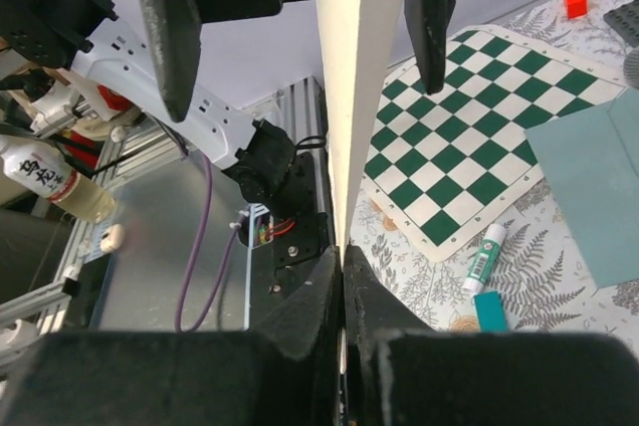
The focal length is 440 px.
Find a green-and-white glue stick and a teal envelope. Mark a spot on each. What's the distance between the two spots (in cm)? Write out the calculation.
Green-and-white glue stick: at (485, 258), depth ≈ 45.6 cm
Teal envelope: at (631, 155), depth ≈ 46.7 cm
Difference across the image ≈ 19.6 cm
Depth difference = 46.7 - 45.6 = 1.1 cm
Distance = √(difference across the image² + depth difference²) = √(19.6² + 1.1²) = 19.6 cm
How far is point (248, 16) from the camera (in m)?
0.208
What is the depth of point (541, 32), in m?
0.635
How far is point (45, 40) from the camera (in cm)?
40.1
